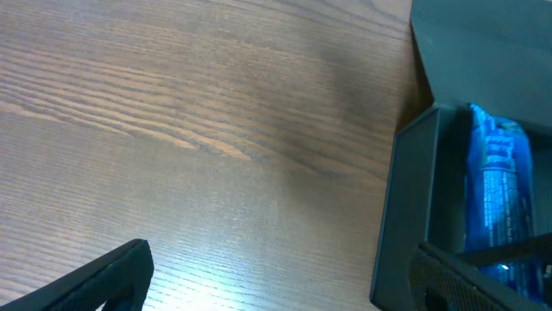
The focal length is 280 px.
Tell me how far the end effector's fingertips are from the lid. roughly 415 millimetres
